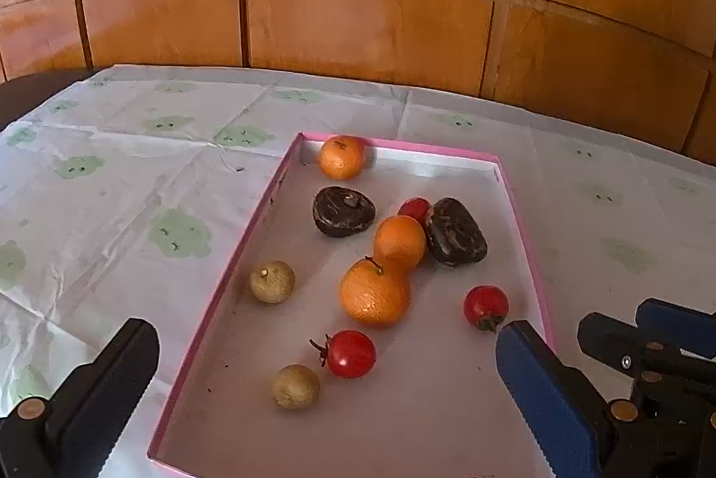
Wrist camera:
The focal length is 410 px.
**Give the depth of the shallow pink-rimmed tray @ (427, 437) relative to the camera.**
17.7 centimeters

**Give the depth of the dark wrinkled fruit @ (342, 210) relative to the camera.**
28.6 centimeters

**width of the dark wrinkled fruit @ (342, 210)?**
4.5 centimeters

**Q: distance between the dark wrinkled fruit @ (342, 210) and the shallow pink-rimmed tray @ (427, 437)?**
16.2 centimeters

